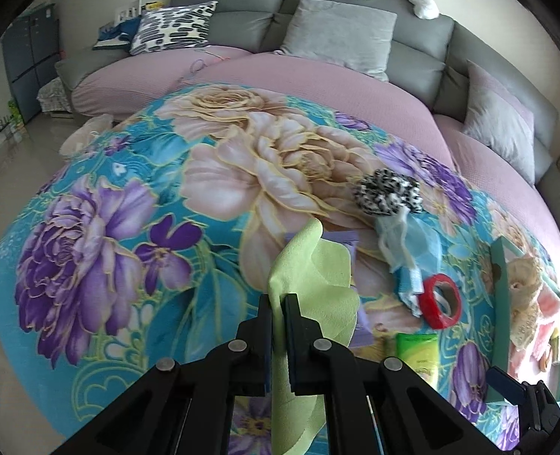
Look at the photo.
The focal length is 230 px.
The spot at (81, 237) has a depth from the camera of 7 in.
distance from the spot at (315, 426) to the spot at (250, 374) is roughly 4 in
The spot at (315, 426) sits 4 in from the camera.
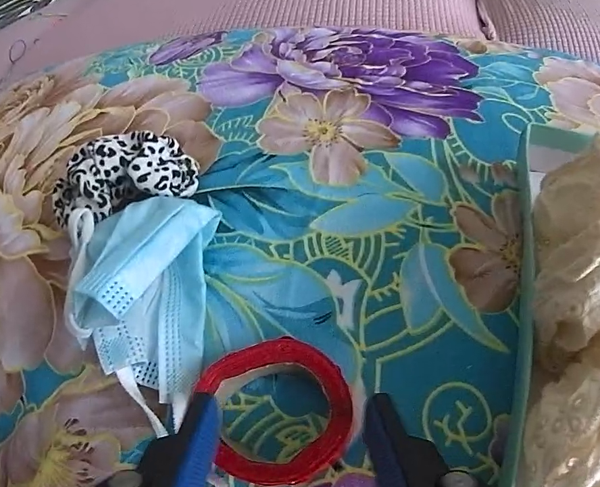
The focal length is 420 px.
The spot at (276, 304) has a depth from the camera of 7 in.
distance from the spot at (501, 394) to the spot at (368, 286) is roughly 3 in
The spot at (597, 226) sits 4 in from the camera.
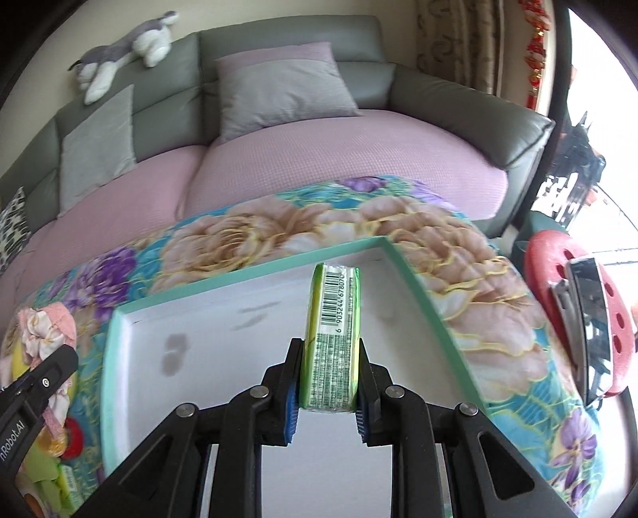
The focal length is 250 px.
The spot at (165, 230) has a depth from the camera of 12 in.
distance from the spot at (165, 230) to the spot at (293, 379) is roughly 14 in
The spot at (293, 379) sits 3 in from the camera.
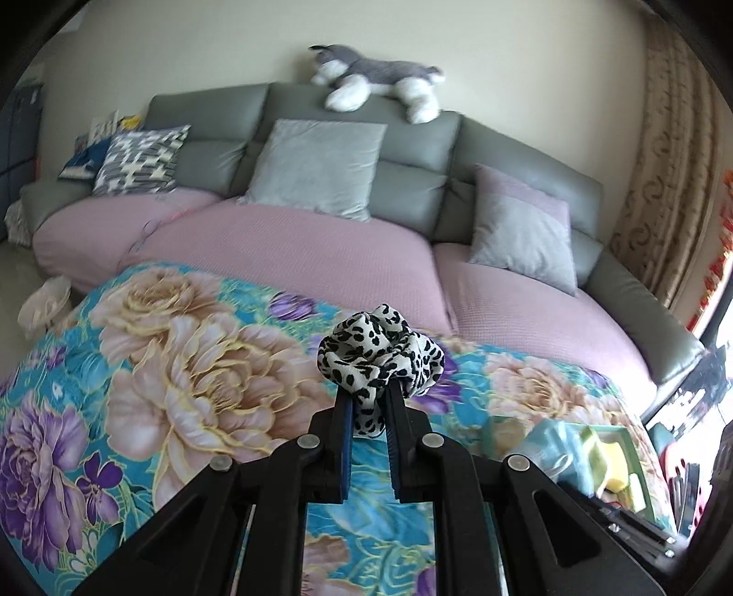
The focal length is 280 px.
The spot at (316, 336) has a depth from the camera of 15 in.
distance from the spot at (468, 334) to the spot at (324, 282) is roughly 11 in
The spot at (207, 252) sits 19 in from the camera.
